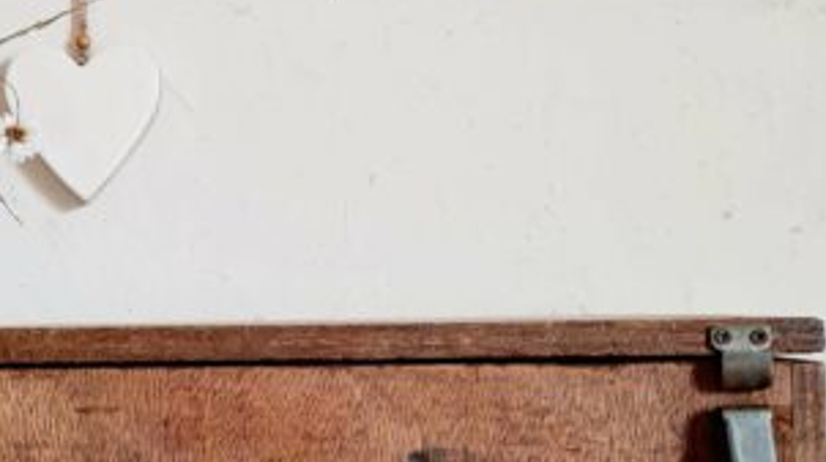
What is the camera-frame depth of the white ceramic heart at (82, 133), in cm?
141.2
